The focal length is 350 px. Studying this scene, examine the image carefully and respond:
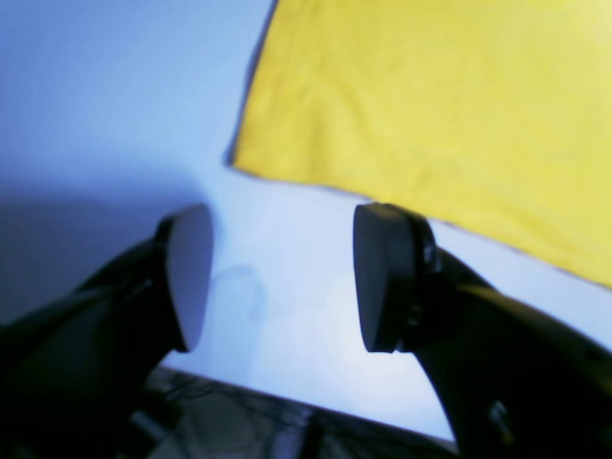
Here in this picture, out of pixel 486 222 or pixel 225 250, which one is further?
pixel 486 222

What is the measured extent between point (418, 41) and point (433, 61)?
0.056ft

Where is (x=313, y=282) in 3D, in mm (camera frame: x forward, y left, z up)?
(177, -4, -27)

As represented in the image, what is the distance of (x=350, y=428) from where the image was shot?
16.9 cm

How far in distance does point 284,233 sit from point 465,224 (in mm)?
118

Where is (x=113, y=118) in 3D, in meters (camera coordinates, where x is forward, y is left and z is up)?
(0.158, 0.090, 0.052)

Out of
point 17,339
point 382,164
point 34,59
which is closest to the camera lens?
point 17,339

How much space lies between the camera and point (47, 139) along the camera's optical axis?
0.482 ft

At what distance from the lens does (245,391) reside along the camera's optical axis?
15.6 centimetres

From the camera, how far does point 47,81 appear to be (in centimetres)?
15.1

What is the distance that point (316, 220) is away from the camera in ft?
0.60

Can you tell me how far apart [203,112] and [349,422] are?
17.1 centimetres

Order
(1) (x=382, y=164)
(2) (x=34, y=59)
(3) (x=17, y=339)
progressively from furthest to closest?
(1) (x=382, y=164) > (2) (x=34, y=59) > (3) (x=17, y=339)

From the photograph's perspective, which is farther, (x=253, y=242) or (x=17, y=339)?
(x=253, y=242)

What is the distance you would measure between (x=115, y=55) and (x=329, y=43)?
0.12 m

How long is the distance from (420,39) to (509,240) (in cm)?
14.6

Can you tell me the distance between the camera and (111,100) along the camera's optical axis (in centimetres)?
16.0

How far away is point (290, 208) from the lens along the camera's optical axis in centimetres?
18.0

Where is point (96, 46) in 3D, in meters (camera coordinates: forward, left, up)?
(0.162, 0.101, 0.088)

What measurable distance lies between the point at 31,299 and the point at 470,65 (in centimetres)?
29.4

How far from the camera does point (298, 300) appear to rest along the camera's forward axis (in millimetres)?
172

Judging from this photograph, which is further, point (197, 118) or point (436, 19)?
point (436, 19)

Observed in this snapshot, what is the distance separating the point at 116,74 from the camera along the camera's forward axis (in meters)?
0.16
